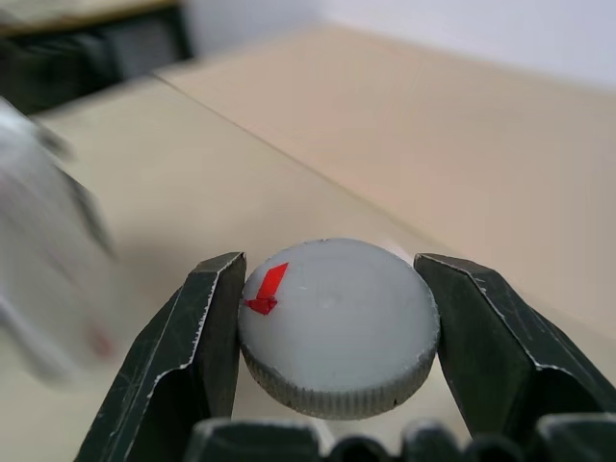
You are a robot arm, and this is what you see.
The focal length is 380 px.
**Question:** I'm wondering whether the grey ribbed lid is less wide than 9 cm.
(1) Yes
(2) No
**Answer:** (1)

